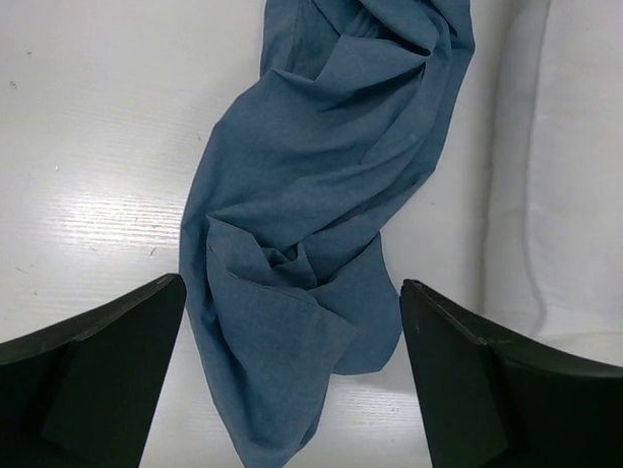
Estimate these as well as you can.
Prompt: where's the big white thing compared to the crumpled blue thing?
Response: to the right of it

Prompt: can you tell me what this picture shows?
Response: a rumpled blue cloth lies on a pale surface between two dark gripper fingers, with a large white object off to the right.

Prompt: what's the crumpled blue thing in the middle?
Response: cloth

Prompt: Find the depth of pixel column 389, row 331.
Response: Around 390 millimetres

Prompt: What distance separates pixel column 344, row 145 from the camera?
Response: Around 370 millimetres

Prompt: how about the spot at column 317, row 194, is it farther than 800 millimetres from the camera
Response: No

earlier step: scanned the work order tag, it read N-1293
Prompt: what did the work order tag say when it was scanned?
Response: the tag read N-1293.

